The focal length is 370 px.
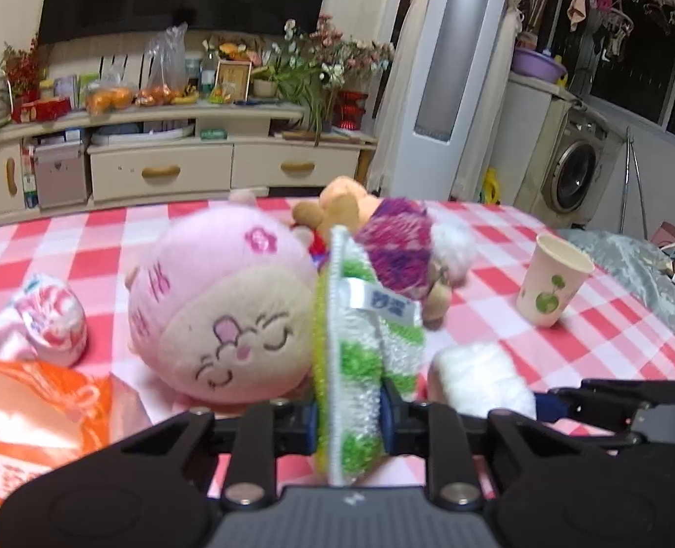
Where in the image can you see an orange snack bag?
(27,427)

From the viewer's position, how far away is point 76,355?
19.0 centimetres

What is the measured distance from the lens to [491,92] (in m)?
1.29

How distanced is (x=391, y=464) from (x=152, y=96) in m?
1.24

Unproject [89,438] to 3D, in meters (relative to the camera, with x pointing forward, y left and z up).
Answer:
(0.099, 0.090, -0.056)

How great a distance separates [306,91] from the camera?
129.5 cm

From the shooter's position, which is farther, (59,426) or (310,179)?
(310,179)

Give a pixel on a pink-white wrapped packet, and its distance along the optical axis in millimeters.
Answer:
(51,319), 172 millimeters

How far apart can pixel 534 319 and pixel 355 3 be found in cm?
158.2

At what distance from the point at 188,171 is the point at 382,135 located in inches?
30.39

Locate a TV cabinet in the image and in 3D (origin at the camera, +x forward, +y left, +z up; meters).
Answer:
[159, 151], at (1.079, 0.596, 0.415)

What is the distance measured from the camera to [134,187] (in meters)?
1.10

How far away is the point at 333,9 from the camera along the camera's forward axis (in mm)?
1278

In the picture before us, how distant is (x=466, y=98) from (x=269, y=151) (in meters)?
0.80

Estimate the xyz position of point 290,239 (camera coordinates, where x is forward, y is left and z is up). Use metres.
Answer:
(0.181, 0.024, 0.017)

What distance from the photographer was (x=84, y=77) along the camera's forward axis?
3.177 feet

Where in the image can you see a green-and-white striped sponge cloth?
(356, 348)

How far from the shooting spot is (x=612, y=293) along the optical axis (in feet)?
1.54

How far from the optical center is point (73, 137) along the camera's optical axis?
907mm

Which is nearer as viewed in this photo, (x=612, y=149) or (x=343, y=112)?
(x=343, y=112)

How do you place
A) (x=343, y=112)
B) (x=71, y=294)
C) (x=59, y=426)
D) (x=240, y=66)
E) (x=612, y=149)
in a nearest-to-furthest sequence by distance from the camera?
(x=59, y=426), (x=71, y=294), (x=240, y=66), (x=343, y=112), (x=612, y=149)
